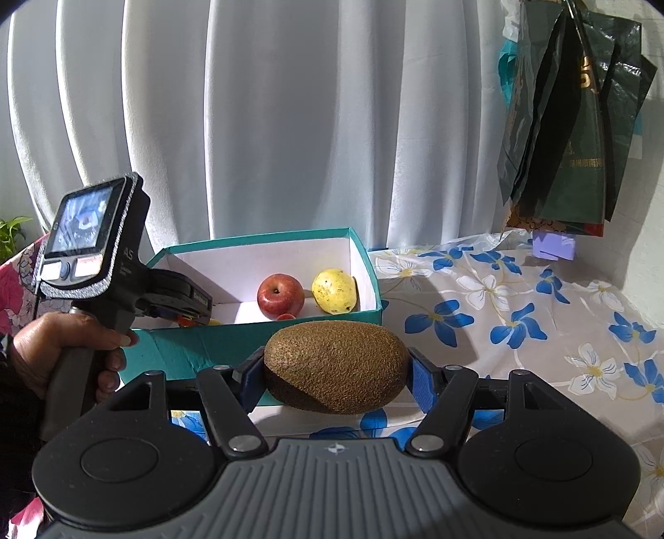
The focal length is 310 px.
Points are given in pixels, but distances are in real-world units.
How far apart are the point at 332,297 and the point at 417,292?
0.151 meters

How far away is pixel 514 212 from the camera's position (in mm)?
423

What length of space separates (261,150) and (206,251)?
0.200m

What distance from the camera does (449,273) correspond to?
1.688ft

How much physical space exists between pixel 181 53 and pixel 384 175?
0.437 metres

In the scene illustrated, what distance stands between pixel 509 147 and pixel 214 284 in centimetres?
50.7

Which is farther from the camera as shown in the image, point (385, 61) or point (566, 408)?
point (385, 61)

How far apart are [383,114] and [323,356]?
50.3 centimetres

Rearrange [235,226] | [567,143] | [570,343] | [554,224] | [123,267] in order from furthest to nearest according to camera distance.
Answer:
[235,226]
[554,224]
[570,343]
[567,143]
[123,267]

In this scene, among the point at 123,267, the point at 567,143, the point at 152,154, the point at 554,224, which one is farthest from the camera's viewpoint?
the point at 152,154

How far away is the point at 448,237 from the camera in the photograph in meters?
0.618

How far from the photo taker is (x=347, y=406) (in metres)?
0.110

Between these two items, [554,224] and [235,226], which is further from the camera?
[235,226]

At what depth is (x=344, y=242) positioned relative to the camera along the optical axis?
0.435 meters

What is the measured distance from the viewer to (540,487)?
37 mm

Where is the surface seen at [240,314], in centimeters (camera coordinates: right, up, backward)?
(-14.1, -5.3, -44.3)

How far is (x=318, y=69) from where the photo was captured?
1.435 ft

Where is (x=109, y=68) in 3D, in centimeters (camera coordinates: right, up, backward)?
(-41.4, 38.5, -34.7)

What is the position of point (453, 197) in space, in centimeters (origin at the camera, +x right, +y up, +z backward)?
(23.2, 16.3, -56.8)

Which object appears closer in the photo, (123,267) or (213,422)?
(213,422)

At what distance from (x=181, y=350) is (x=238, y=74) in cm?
42.3

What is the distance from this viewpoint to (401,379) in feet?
0.381

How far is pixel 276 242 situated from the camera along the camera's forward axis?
428 millimetres
